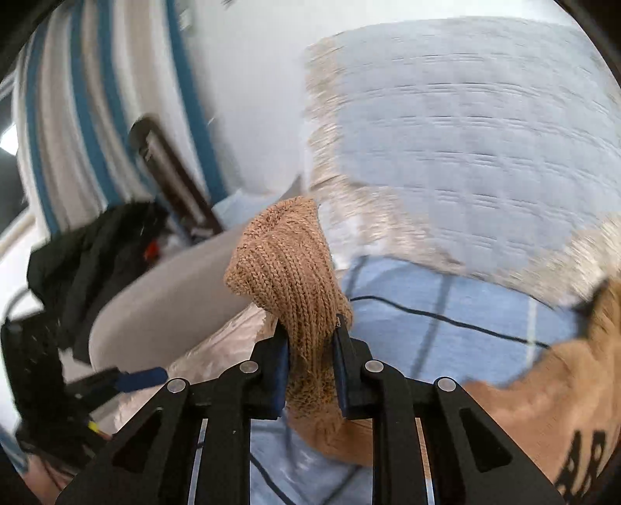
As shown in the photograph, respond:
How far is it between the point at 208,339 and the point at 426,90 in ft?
1.902

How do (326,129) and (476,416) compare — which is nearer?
(476,416)

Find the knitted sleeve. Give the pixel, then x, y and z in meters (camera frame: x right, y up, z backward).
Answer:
[287,272], at (-0.009, -0.005, -0.102)

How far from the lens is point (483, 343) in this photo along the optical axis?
272mm

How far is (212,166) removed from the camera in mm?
998

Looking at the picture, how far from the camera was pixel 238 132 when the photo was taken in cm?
94.7

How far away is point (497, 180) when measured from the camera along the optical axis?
24.6 centimetres

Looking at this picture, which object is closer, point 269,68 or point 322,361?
point 322,361

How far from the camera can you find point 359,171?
1.343 ft

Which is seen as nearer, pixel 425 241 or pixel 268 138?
pixel 425 241

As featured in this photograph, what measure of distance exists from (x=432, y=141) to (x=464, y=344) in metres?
0.309

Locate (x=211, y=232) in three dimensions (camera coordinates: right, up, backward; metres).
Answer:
(-0.310, 0.092, -0.712)

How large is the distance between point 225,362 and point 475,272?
1.460 ft

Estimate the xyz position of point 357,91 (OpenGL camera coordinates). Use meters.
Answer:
(0.086, 0.304, -0.345)

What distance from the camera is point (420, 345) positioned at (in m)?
0.307

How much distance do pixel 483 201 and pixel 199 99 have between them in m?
1.164

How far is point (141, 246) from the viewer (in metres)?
0.696

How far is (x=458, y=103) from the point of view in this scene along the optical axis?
24.2 cm
